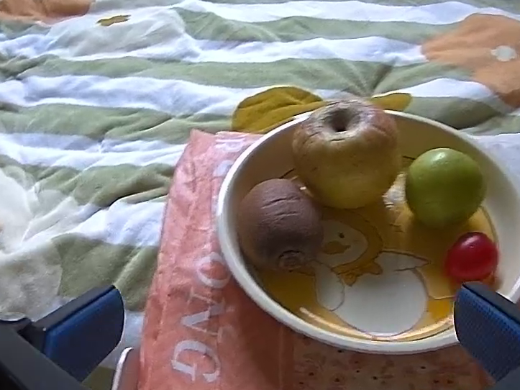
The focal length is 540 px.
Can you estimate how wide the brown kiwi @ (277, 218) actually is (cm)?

4.9 cm

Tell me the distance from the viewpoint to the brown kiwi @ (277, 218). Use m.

0.306 m

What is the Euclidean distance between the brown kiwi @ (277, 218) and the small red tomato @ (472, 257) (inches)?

4.6 in

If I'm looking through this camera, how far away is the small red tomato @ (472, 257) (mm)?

301 mm

